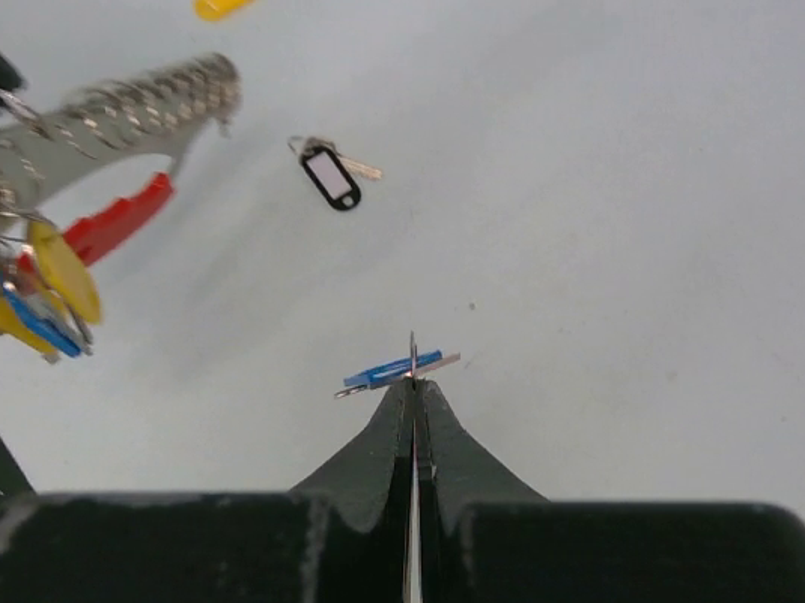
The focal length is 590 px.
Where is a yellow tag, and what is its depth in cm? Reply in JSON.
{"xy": [62, 269], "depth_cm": 18.1}
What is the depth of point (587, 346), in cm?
36.2
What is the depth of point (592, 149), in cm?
40.9
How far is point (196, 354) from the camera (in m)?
0.324
